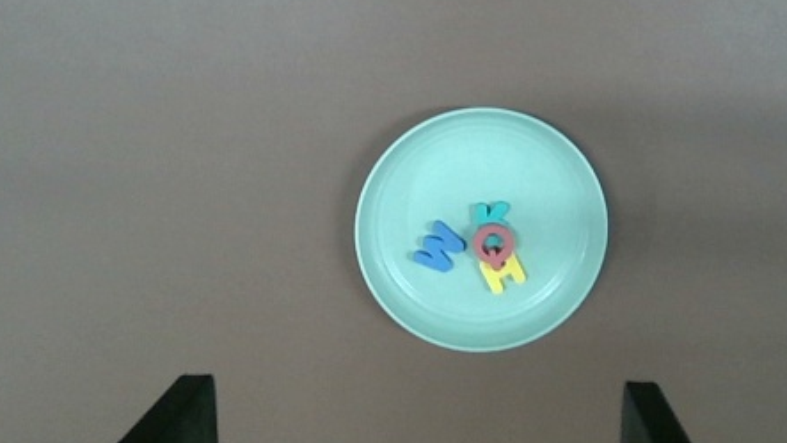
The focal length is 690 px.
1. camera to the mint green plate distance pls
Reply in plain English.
The distance between the camera and the mint green plate comes out to 55.5 centimetres.
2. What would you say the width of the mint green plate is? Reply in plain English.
The mint green plate has a width of 20.0 centimetres.
